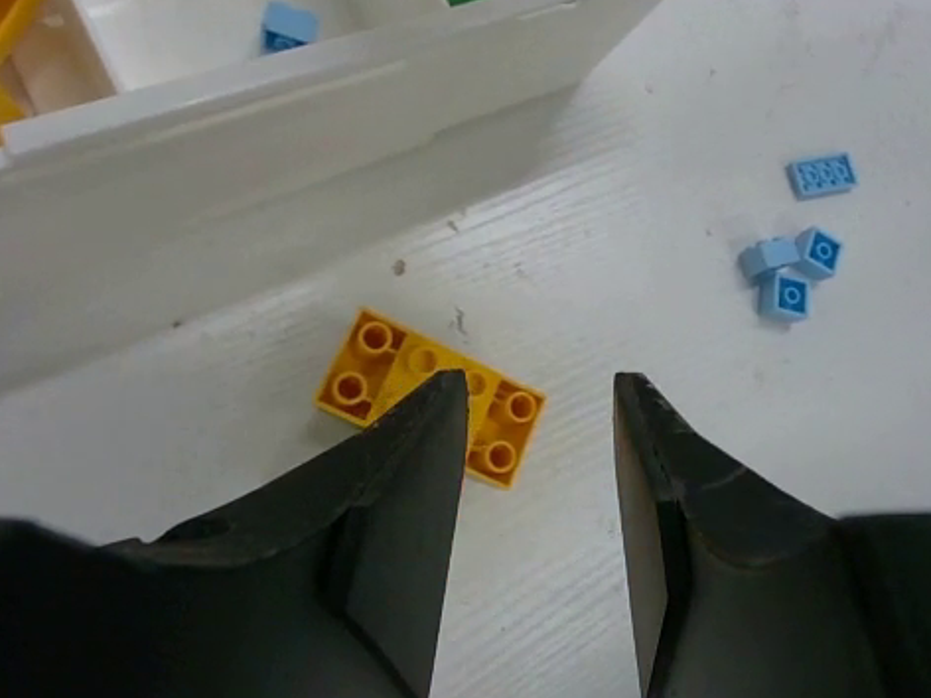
Prompt: Pulling a string tight with the small blue brick at 819,176 as the anchor and the square blue brick at 288,26 as the far end, which way does it stretch in the image, right or left?
Response: left

Prompt: With a left-right mirroring error, which side of the gripper would the square blue brick at 288,26 show up on in the camera image, right or left?
Response: right

